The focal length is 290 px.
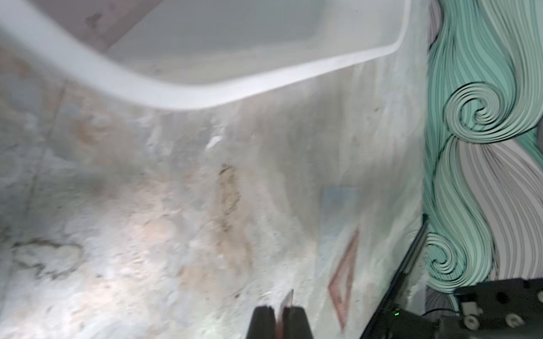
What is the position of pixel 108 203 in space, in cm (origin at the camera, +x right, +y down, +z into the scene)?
(-6.8, 1.3, 12.1)

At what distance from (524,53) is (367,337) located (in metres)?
0.53

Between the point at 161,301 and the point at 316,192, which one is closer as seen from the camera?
the point at 161,301

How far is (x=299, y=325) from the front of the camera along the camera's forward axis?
3.35 inches

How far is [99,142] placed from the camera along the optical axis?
11.6 centimetres

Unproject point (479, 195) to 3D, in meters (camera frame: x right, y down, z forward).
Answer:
(0.447, 0.052, 0.604)

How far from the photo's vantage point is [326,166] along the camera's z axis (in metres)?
0.26

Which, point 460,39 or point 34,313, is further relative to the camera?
point 460,39

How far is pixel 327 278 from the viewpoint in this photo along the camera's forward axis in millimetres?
286

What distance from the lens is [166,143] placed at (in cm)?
13.9

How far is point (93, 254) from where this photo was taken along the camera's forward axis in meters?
0.12

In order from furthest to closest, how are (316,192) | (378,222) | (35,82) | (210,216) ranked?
1. (378,222)
2. (316,192)
3. (210,216)
4. (35,82)

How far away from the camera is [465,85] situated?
22.11 inches

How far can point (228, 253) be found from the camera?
178mm

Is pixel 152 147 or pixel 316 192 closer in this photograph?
pixel 152 147

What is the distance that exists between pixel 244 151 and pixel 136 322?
3.91 inches

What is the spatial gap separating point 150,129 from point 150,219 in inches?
1.55

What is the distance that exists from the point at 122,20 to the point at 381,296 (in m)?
0.46

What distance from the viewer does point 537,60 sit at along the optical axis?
489 millimetres

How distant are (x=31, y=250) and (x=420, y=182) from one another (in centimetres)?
60.5

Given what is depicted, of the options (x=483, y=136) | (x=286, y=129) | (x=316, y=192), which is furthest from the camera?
(x=483, y=136)

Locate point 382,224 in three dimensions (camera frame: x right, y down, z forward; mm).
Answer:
(157, 73, 404)

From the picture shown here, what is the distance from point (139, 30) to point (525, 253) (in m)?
0.77
